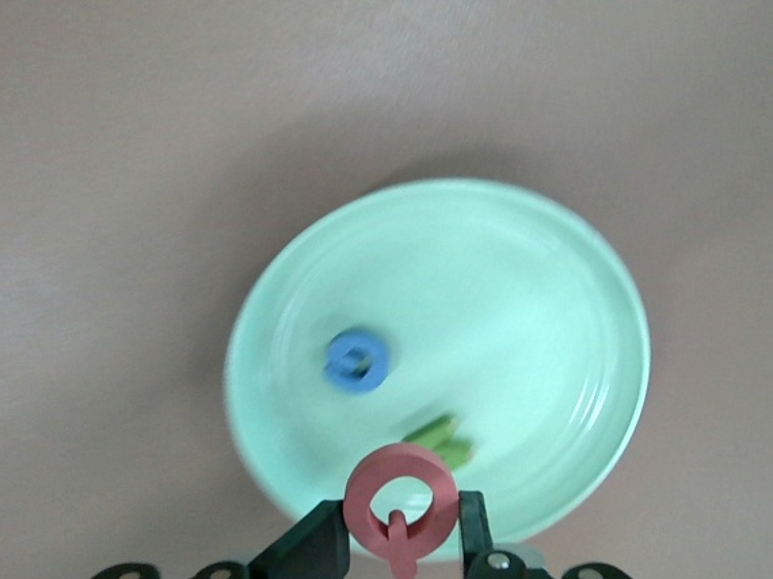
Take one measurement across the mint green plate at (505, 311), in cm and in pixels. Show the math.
Actual size: about 19.0 cm
Edges: (234, 331), (647, 379)
Size in the image = sqrt((647 - 234)^2 + (379 - 331)^2) = 416 px
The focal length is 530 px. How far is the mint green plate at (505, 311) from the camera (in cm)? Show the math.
Depth = focal length * actual size / size in the image = 530 * 19.0 / 416 = 24.2 cm
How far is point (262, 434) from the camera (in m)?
0.256
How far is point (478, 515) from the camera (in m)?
0.140
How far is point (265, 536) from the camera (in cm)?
29.6
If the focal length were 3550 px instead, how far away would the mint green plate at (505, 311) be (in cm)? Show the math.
Depth = focal length * actual size / size in the image = 3550 * 19.0 / 416 = 162.1 cm
